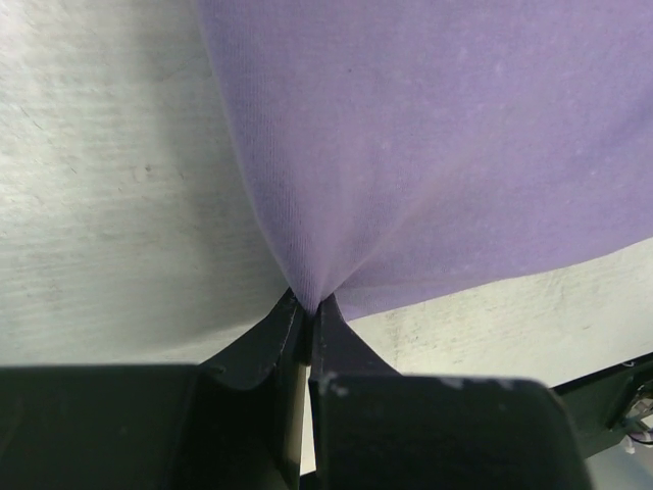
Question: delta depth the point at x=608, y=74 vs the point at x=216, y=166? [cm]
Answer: 2.5 cm

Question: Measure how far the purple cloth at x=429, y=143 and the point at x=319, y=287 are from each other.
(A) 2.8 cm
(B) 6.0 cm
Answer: (B)

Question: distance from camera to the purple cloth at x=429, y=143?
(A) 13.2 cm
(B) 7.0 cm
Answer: (A)

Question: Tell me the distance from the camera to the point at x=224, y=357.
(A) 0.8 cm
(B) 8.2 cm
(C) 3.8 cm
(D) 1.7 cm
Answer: (B)

